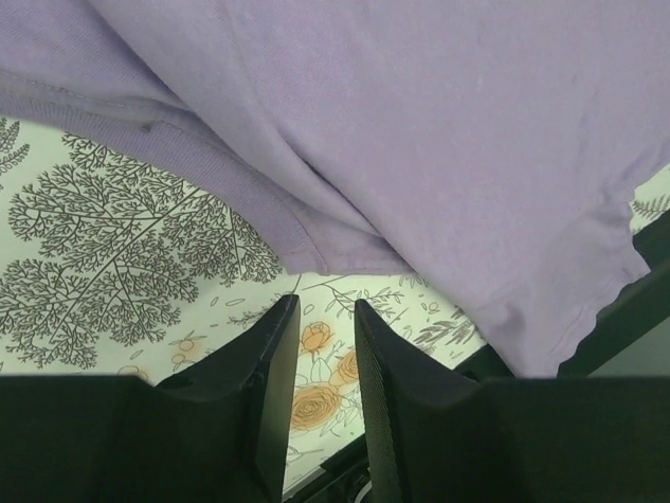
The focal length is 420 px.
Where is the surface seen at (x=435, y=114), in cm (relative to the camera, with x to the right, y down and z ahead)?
(4.5, -6.1, 18.7)

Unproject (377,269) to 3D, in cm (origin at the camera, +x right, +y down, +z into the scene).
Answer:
(2.2, 0.9, 21.8)

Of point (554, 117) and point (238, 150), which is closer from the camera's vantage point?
point (238, 150)

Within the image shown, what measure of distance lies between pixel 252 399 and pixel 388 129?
0.145 metres

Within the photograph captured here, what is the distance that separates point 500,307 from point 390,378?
20.5 centimetres

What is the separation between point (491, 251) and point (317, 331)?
11.1 cm

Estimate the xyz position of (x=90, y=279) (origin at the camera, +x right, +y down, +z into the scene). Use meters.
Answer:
(-0.102, 0.011, 0.170)

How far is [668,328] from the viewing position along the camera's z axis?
365 mm

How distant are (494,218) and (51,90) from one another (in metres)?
0.210

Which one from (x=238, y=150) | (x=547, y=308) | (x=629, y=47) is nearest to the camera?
(x=238, y=150)

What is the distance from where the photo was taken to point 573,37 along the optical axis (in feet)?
0.630

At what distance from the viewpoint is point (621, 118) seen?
22.7 centimetres

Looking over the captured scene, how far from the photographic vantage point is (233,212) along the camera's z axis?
0.583 ft

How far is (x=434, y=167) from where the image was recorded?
0.201 meters

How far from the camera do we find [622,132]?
23.2cm

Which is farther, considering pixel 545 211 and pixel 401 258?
pixel 545 211

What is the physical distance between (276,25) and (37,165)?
0.324 ft

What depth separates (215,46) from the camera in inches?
5.28

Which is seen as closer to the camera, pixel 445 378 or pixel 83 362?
pixel 445 378

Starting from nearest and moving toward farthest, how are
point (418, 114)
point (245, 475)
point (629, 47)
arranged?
1. point (245, 475)
2. point (418, 114)
3. point (629, 47)

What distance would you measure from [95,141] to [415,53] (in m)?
0.128

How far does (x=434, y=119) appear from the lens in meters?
0.188

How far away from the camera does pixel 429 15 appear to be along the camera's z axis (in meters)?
0.165
